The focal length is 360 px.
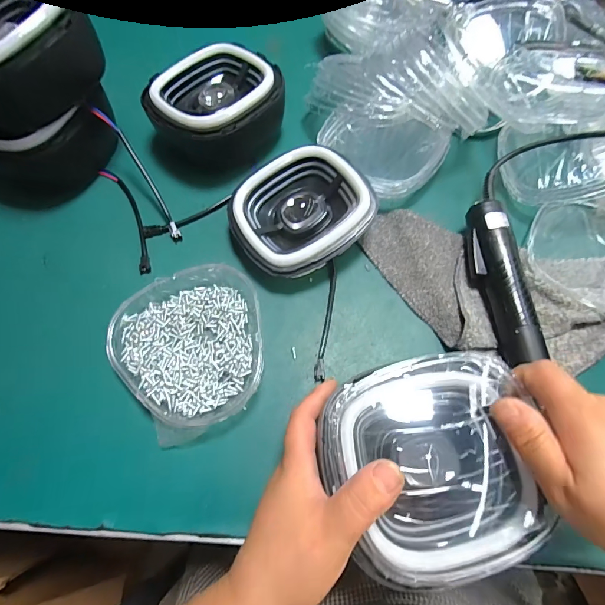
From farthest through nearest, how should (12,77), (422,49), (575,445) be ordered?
(422,49) → (12,77) → (575,445)

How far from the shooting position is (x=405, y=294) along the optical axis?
0.371m

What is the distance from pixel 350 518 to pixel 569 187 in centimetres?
38.1

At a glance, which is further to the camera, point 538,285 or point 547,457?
point 538,285

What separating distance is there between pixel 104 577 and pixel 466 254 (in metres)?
0.781

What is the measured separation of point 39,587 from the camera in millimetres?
548

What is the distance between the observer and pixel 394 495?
0.665 feet

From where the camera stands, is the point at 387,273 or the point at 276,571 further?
the point at 387,273

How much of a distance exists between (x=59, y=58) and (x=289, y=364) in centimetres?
36.6

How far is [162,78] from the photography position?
40.8cm

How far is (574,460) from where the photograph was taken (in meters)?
0.197

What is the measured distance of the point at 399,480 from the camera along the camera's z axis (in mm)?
205

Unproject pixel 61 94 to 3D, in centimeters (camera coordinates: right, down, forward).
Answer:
(-24.7, -21.3, 37.1)

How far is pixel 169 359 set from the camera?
338 mm

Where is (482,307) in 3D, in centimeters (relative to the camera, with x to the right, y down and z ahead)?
(17.7, 0.5, 35.7)

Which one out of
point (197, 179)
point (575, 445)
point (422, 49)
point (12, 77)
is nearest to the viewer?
point (575, 445)

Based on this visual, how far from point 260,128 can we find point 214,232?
0.147 meters

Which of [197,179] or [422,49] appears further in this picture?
[197,179]

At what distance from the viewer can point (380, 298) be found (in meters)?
0.373

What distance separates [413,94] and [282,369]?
307 mm

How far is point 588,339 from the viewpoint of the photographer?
349 millimetres

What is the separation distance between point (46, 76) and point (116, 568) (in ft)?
2.492

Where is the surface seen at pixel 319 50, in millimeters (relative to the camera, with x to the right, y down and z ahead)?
(25, -375, 540)
